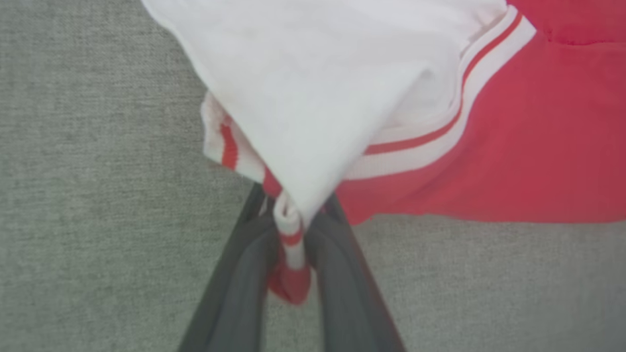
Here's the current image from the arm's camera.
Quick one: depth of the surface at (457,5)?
14.0 cm.
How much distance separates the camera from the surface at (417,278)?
I'd say 15.8 cm.
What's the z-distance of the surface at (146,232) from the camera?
Somewhere near 12.5 cm.
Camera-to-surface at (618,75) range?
It's about 16.8 cm away.
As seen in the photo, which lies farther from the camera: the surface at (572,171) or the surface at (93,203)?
My answer is the surface at (572,171).
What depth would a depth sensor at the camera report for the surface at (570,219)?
It's roughly 17.6 cm from the lens.
